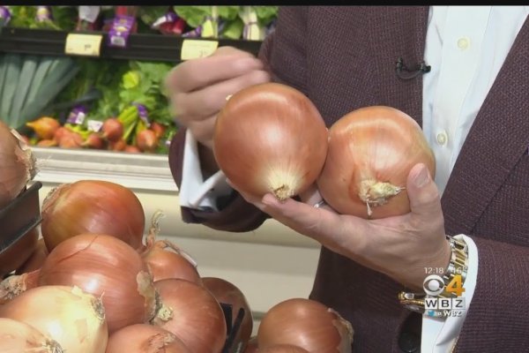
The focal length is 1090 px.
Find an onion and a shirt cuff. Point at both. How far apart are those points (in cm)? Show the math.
Onion: at (373, 162), depth ≈ 99.7 cm
Shirt cuff: at (197, 183), depth ≈ 123.6 cm
Difference across the image ≈ 17.7 cm
Depth difference = 123.6 − 99.7 = 23.9 cm
Straight-line distance = √(difference across the image² + depth difference²) = √(17.7² + 23.9²) = 29.7 cm
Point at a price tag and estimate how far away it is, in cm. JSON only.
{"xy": [84, 44], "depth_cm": 213.9}
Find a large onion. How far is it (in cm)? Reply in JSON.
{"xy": [104, 276], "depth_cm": 94.2}
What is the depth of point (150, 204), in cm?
206.0
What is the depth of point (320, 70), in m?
1.257
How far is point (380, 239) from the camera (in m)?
1.012
